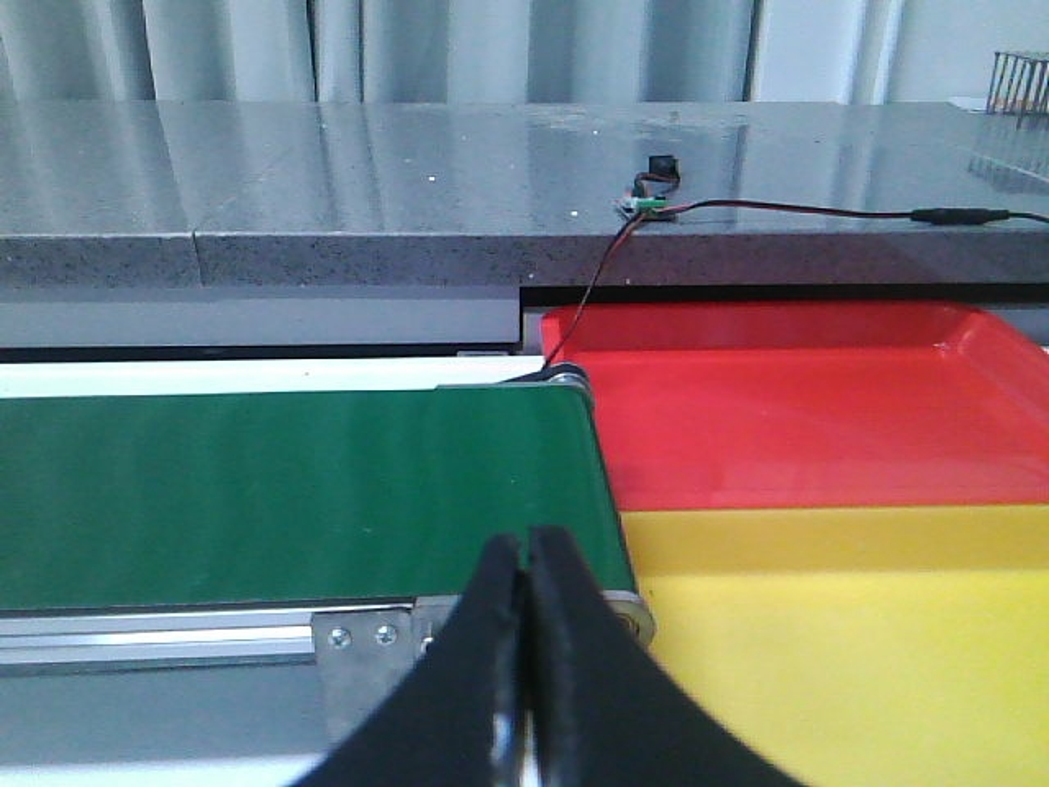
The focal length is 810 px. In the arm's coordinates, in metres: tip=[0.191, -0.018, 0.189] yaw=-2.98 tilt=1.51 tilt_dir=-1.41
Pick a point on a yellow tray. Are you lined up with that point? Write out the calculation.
Yellow tray: pixel (853, 641)
Going straight down, the gripper lands: below the picture
Gap right in the picture: about 0.133 m
Gap up in the picture: about 0.175 m
Picture right, in the arm's axes = (cos(yaw), sin(yaw)) = (cos(-2.98), sin(-2.98)) = (-0.987, -0.161)
Picture up, in the arm's axes = (-sin(yaw), cos(yaw)) = (0.161, -0.987)
Move = gap right * picture right + gap up * picture up = 0.133 * (-0.987, -0.161) + 0.175 * (0.161, -0.987) = (-0.103, -0.194) m
Goal = tip + move = (0.191, -0.018) + (-0.103, -0.194) = (0.088, -0.212) m
Distance to move = sqrt((-0.103)^2 + (-0.194)^2) = 0.220 m
Lined up (within 0.02 m)? 0.220 >= 0.02, so no
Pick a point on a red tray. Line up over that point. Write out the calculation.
Red tray: pixel (787, 420)
Going straight down, the gripper lands: below the picture
Gap right in the picture: about 0.162 m
Gap up in the picture: about 0.367 m
Picture right, in the arm's axes = (cos(yaw), sin(yaw)) = (cos(-2.98), sin(-2.98)) = (-0.987, -0.161)
Picture up, in the arm's axes = (-sin(yaw), cos(yaw)) = (0.161, -0.987)
Move = gap right * picture right + gap up * picture up = 0.162 * (-0.987, -0.161) + 0.367 * (0.161, -0.987) = (-0.101, -0.388) m
Goal = tip + move = (0.191, -0.018) + (-0.101, -0.388) = (0.090, -0.406) m
Distance to move = sqrt((-0.101)^2 + (-0.388)^2) = 0.401 m
Already lined up (within 0.02 m)? 0.401 >= 0.02, so no
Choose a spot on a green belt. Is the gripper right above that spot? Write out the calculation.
Green belt: pixel (295, 491)
Going straight down, the gripper lands: below the picture
Gap right in the picture: about -0.097 m
Gap up in the picture: about 0.185 m
Picture right, in the arm's axes = (cos(yaw), sin(yaw)) = (cos(-2.98), sin(-2.98)) = (-0.987, -0.161)
Picture up, in the arm's axes = (-sin(yaw), cos(yaw)) = (0.161, -0.987)
Move = gap right * picture right + gap up * picture up = -0.097 * (-0.987, -0.161) + 0.185 * (0.161, -0.987) = (0.126, -0.167) m
Goal = tip + move = (0.191, -0.018) + (0.126, -0.167) = (0.317, -0.185) m
Distance to move = sqrt(0.126^2 + (-0.167)^2) = 0.209 m
Lined up (within 0.02 m)? 0.209 >= 0.02, so no
